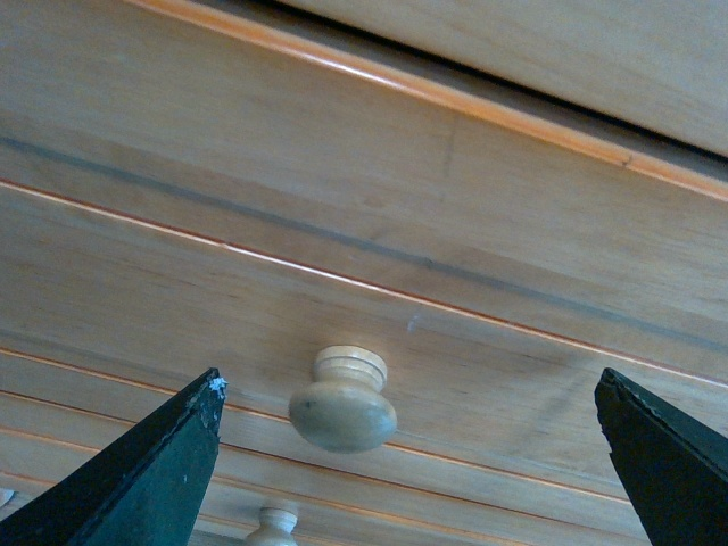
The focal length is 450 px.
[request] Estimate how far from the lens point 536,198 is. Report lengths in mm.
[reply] About 75 mm
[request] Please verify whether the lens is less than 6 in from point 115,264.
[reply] Yes
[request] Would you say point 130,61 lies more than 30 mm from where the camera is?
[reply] Yes
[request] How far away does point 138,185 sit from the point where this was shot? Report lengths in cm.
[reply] About 8 cm
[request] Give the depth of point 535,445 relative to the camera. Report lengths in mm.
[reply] About 137 mm
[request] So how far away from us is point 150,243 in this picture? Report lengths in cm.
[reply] About 9 cm
